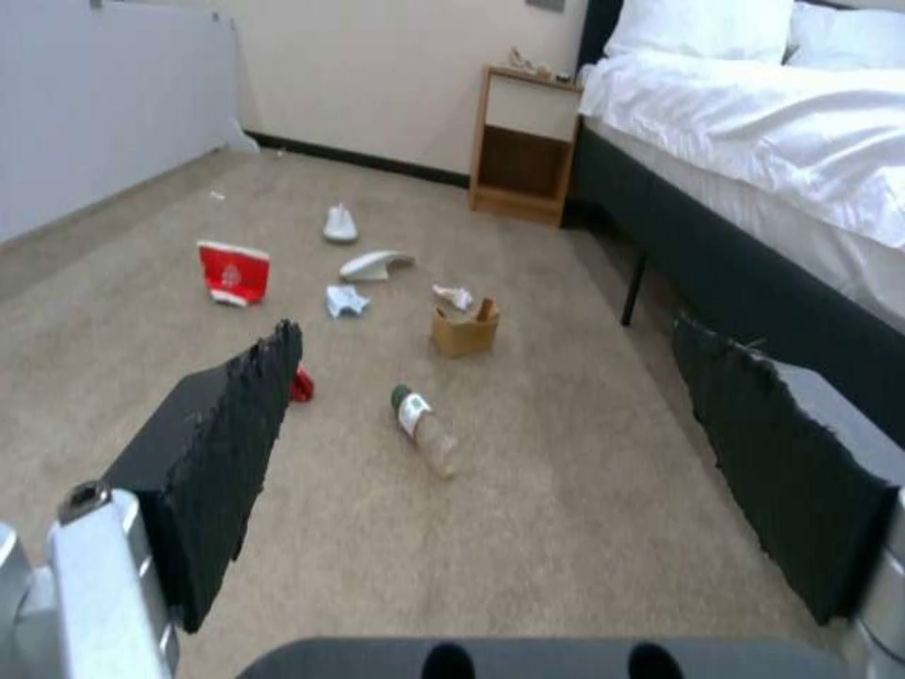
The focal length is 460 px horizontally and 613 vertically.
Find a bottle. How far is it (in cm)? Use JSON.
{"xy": [422, 425], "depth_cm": 79.4}
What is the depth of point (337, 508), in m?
0.685
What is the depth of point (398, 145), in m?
2.236
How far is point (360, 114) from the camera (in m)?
2.186
